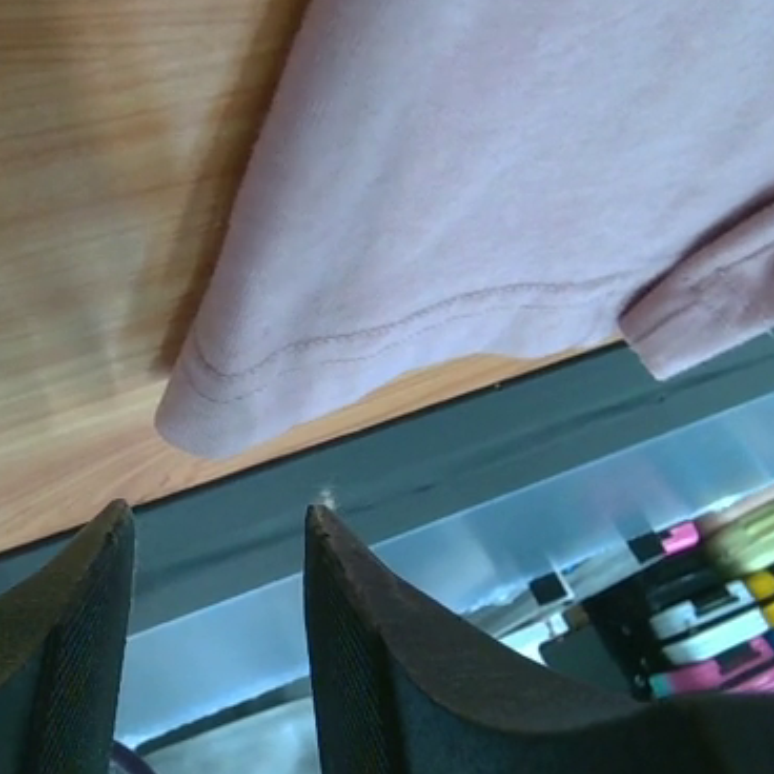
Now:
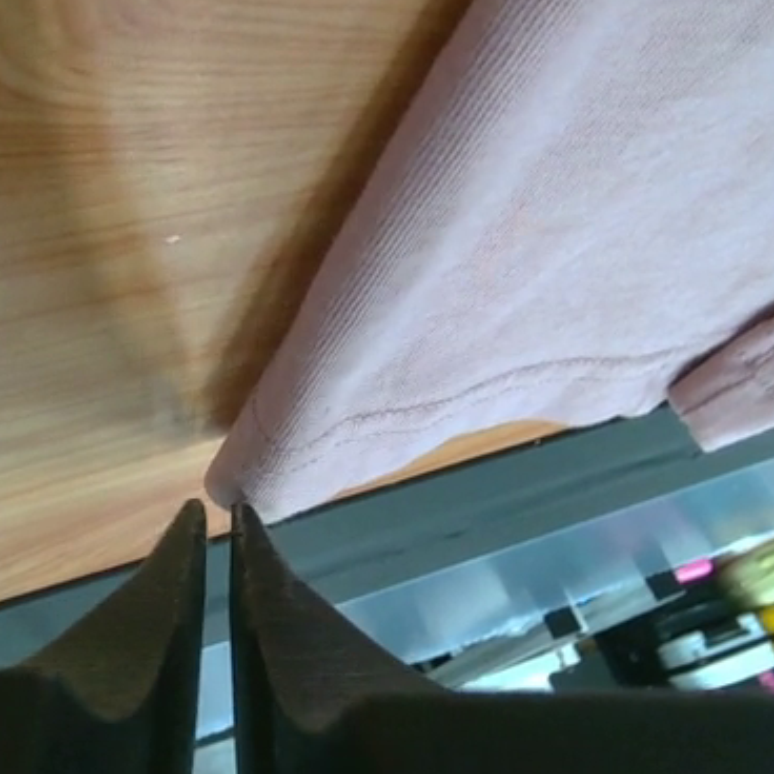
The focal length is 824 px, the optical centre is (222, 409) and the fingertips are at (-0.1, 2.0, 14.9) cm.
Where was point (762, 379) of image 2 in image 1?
[708, 303]
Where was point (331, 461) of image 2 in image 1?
[277, 392]
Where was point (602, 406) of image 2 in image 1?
[552, 337]
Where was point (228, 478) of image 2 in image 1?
[173, 410]
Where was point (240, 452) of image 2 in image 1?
[183, 386]
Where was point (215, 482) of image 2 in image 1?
[163, 421]
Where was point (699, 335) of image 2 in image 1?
[642, 259]
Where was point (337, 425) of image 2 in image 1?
[279, 351]
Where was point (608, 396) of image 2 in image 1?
[557, 326]
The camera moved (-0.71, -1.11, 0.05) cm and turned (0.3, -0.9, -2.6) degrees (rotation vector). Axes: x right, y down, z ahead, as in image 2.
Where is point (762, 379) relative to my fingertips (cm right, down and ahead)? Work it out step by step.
Match in image 1: (708, 303)
Lens distortion: small
Without the rotation = (708, 303) rotated by (-0.3, 0.9, 2.6) degrees = (730, 329)
Shift in y = 329 − 379 = -50 px
Pixels from centre = 329 − 409 = -80 px
Depth = (focal length × move down − pixels from centre × move ahead) ÷ shift = (824 × (-1.11) − (-80) × 0.05) ÷ (-50) = (-914.64 − (-4)) ÷ (-50) = -910.64 ÷ (-50) = 18.2 cm
Right of the camera ≈ 12.1 cm
Down from the camera ≈ -0.7 cm
From the fingertips = (right, down, depth) − fingertips = (12.1, -0.7, 18.2) − (-0.1, 2.0, 14.9) = (12.2, -2.7, 3.3) cm
Between the fingers? no
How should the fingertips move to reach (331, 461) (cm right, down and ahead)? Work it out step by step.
Match in image 1: (277, 392)
Lens distortion: small
Without the rotation = (277, 392) rotated by (-0.3, 0.9, 2.6) degrees = (291, 399)
Shift in y = 399 − 461 = -62 px
Pixels from centre = 399 − 409 = -10 px
Depth = (focal length × move down − pixels from centre × move ahead) ÷ shift = (824 × (-1.11) − (-10) × 0.05) ÷ (-62) = (-914.64 − (-0.5)) ÷ (-62) = -914.14 ÷ (-62) = 14.7 cm
Right of the camera = (x − centre x) × depth ÷ focal length = (331 − 222) × 14.7 ÷ 824 = 1.9 cm
Down from the camera = (y − centre y) × depth ÷ focal length = (461 − 409) × 14.7 ÷ 824 = 0.9 cm
From the fingertips = (right, down, depth) − fingertips = (1.9, 0.9, 14.7) − (-0.1, 2.0, 14.9) = (2.0, -1.1, -0.2) cm
Between the fingers? maybe
